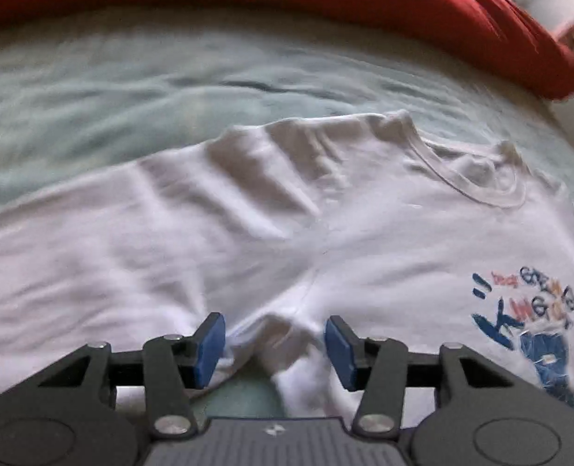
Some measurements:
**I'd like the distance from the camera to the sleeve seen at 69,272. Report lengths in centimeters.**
14.3 cm

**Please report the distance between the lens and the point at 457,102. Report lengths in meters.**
0.371 m

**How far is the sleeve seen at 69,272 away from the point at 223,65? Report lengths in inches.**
8.8 in

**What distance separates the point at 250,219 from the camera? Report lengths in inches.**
7.5 in

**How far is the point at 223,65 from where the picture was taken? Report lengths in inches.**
11.1 in

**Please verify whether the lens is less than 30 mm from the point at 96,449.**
no

